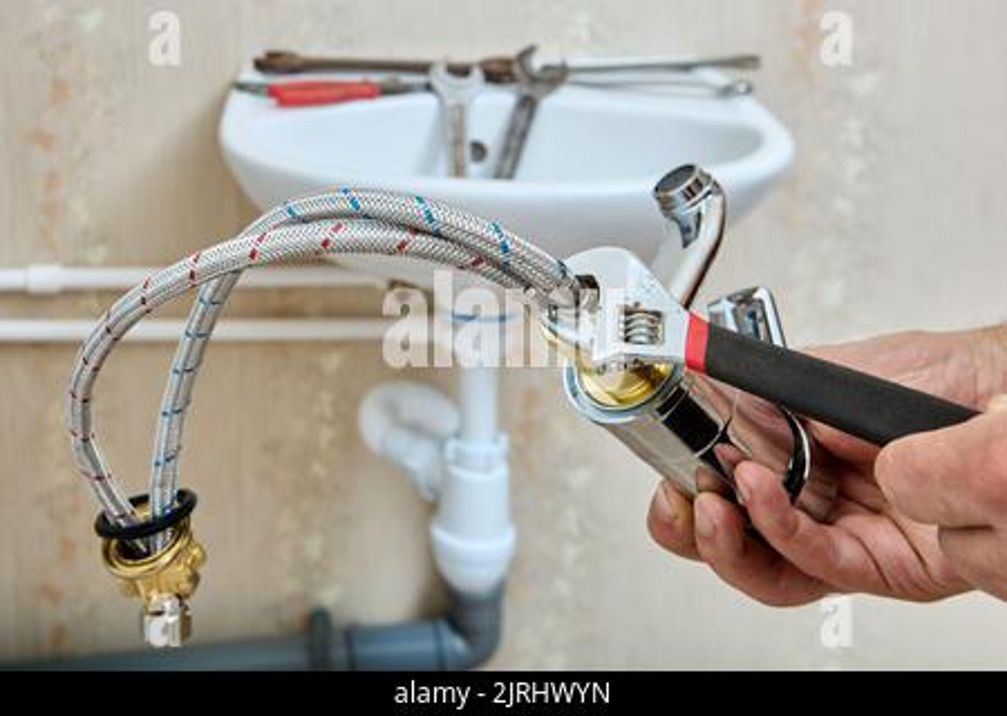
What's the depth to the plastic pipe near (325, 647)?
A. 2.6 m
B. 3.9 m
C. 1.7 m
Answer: C. 1.7 m
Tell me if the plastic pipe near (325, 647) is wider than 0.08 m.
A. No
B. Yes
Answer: A. No
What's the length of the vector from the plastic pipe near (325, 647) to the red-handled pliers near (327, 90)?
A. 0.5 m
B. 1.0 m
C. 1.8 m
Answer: A. 0.5 m
